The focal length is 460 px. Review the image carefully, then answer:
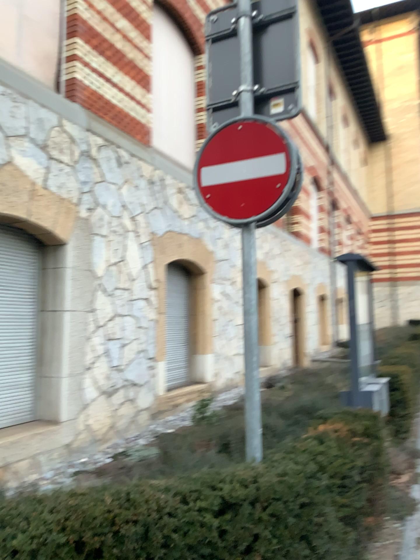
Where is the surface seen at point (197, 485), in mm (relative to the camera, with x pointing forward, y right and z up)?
(1836, -48, -840)

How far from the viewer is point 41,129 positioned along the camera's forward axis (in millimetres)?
4602

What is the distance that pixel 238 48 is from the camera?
100 inches

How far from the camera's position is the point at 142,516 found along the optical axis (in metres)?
1.62

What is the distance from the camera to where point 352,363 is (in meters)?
4.01

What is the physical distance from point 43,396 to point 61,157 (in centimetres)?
244

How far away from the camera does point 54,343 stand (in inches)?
185

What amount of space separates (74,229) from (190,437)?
239 centimetres

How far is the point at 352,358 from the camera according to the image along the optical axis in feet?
13.1

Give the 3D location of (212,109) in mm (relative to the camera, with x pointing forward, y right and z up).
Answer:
(2697, 18, 959)

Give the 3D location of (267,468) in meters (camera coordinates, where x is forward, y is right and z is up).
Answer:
(2.12, 0.27, -0.89)

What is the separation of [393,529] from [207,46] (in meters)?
3.44

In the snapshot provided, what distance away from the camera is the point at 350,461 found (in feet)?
8.57

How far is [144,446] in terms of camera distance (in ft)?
14.0

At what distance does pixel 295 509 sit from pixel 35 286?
143 inches

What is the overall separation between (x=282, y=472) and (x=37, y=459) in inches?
116

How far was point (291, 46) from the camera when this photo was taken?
2.48 m

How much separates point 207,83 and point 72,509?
2316 mm
